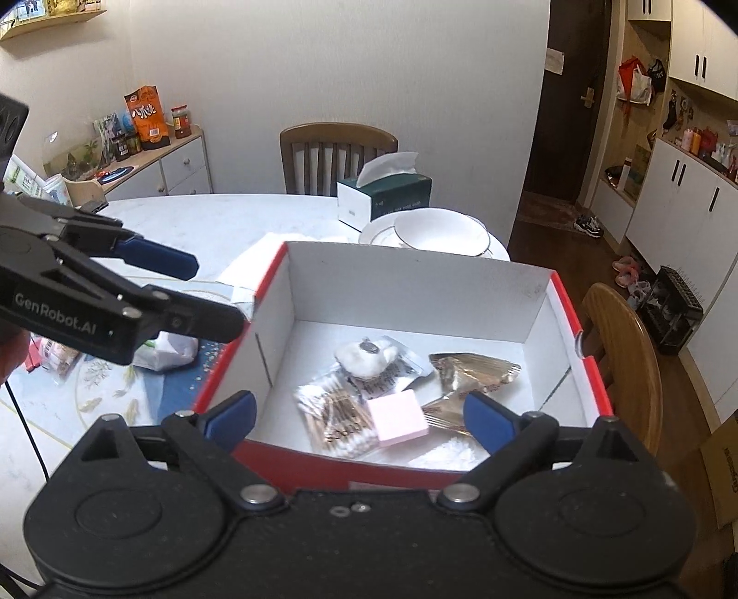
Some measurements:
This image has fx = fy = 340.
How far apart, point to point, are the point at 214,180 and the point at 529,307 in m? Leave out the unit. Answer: 1.41
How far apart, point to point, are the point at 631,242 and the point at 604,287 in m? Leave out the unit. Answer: 2.13
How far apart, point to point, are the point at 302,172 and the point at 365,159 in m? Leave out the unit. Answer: 0.26
